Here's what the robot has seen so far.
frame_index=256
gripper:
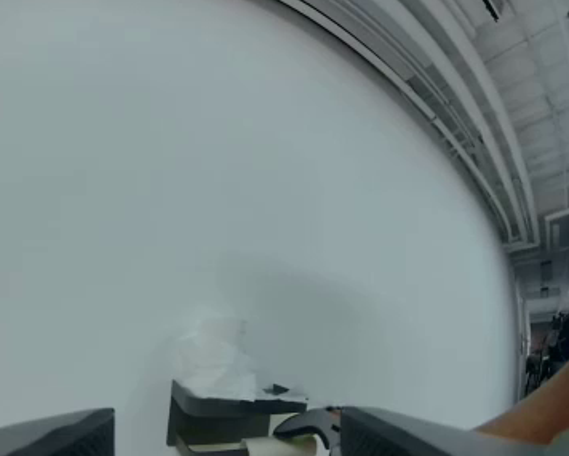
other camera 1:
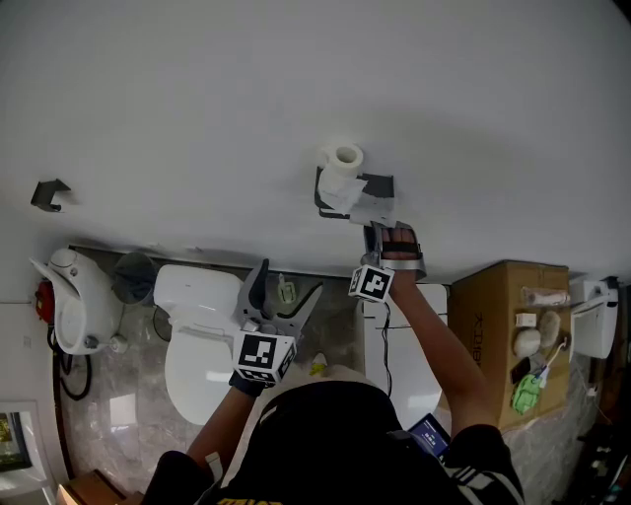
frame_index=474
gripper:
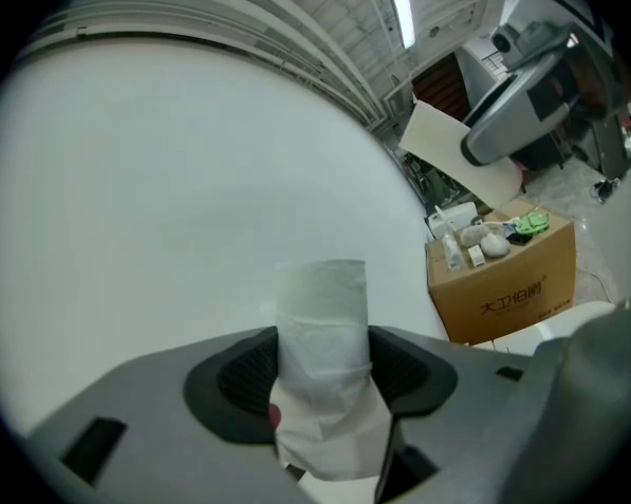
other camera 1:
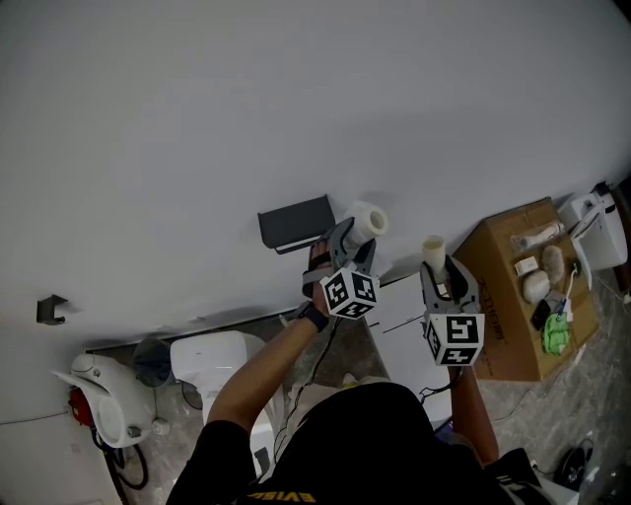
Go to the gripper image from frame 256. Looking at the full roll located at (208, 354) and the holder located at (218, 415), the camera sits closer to the holder.
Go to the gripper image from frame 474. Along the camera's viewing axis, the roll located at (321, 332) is 3 inches out.
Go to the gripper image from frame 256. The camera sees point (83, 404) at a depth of 7 inches.
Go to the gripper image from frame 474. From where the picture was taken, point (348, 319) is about 3 inches away.
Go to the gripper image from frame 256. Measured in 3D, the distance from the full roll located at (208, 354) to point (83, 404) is 7 inches.
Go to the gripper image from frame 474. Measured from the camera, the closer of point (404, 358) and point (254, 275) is point (404, 358).
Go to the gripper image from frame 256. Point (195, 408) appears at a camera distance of 7 inches.
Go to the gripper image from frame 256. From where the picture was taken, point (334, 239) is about 21 inches away.
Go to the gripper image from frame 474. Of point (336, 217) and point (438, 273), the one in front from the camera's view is point (336, 217).
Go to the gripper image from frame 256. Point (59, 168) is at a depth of 10 inches.
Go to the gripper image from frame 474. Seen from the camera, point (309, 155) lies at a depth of 17 inches.
